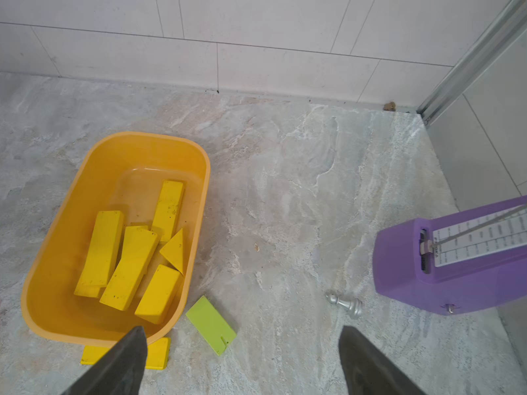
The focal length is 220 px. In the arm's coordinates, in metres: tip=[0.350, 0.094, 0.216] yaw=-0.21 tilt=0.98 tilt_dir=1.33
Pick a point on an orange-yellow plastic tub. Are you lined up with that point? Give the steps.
Orange-yellow plastic tub: pixel (127, 165)
Spot straight below the gripper: (237, 339)
Gap right in the picture ≈ -0.179 m
Gap up in the picture ≈ 0.225 m
Picture right, in the arm's axes = (cos(yaw), sin(yaw)) = (cos(-0.21), sin(-0.21)) = (0.978, -0.208)
Picture up, in the arm's axes = (-sin(yaw), cos(yaw)) = (0.208, 0.978)
Move = gap right × picture right + gap up × picture up = -0.179 × (0.978, -0.208) + 0.225 × (0.208, 0.978) = (-0.128, 0.257) m
New position = tip + move = (0.350, 0.094) + (-0.128, 0.257) = (0.222, 0.351) m
Distance to move = √((-0.128)² + 0.257²) = 0.287 m
Lined up (within 0.02 m)? 0.287 ≥ 0.02, so no
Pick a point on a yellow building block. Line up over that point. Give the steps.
Yellow building block: pixel (165, 283)
Spot straight below the gripper: (237, 339)
Gap right in the picture ≈ -0.088 m
Gap up in the picture ≈ 0.055 m
Picture right, in the arm's axes = (cos(yaw), sin(yaw)) = (cos(-0.21), sin(-0.21)) = (0.978, -0.208)
Picture up, in the arm's axes = (-sin(yaw), cos(yaw)) = (0.208, 0.978)
Move = gap right × picture right + gap up × picture up = -0.088 × (0.978, -0.208) + 0.055 × (0.208, 0.978) = (-0.075, 0.072) m
New position = tip + move = (0.350, 0.094) + (-0.075, 0.072) = (0.275, 0.166) m
Distance to move = √((-0.075)² + 0.072²) = 0.104 m
Lined up before the move (within 0.02 m)? 0.104 ≥ 0.02, so no
